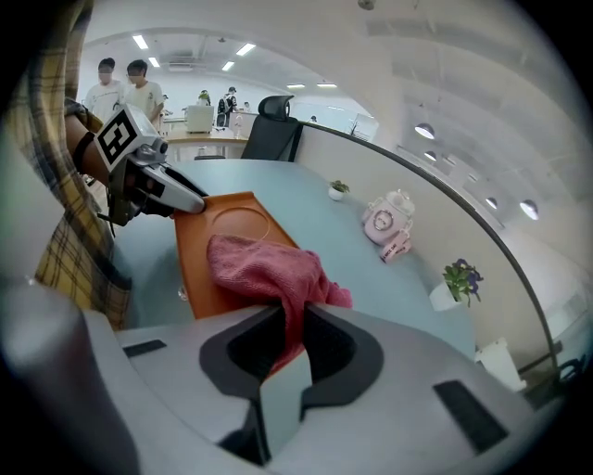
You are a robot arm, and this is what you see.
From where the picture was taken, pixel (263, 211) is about 22.9 cm away.
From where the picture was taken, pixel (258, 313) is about 8.2 cm away.
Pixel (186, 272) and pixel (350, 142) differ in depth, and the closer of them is pixel (186, 272).
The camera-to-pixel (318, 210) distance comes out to 44.2 cm.
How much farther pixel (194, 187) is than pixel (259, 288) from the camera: 9.9 cm.
